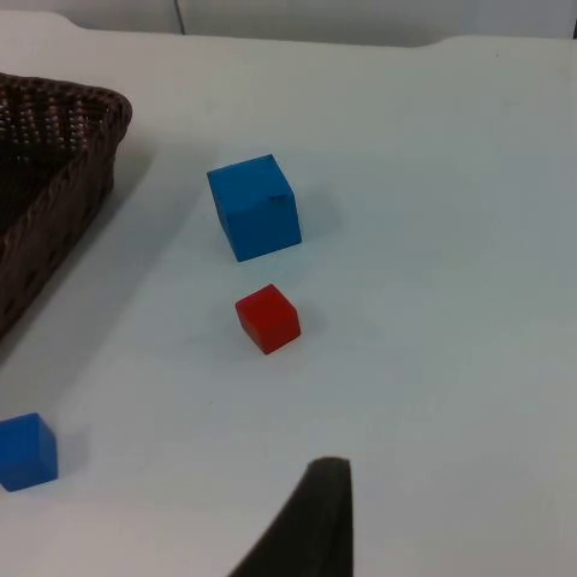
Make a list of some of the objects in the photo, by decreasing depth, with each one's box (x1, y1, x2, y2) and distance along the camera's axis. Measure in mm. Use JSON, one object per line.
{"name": "brown wicker basket", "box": [0, 73, 132, 338], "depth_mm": 584}
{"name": "blue cube", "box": [208, 155, 302, 261], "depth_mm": 497}
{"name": "red cube", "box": [236, 284, 301, 355], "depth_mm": 465}
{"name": "blue cube", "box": [0, 414, 58, 492], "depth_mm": 404}

